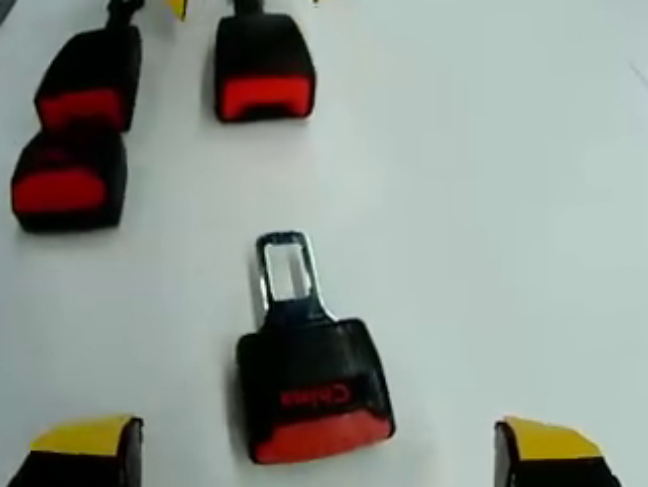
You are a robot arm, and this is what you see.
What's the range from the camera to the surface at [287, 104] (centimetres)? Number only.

20.8

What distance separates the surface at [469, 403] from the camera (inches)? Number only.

6.6

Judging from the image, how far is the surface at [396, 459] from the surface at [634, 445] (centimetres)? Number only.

13.9

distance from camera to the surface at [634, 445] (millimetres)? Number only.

164

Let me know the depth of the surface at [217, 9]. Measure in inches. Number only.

10.4

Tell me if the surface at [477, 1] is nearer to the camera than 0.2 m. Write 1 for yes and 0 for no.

0

